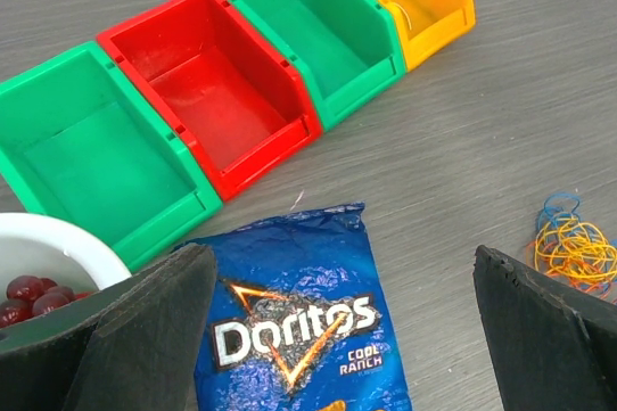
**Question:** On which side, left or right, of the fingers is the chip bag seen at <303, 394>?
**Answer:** left

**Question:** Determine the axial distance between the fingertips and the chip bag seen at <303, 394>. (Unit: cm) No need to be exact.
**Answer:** 3 cm

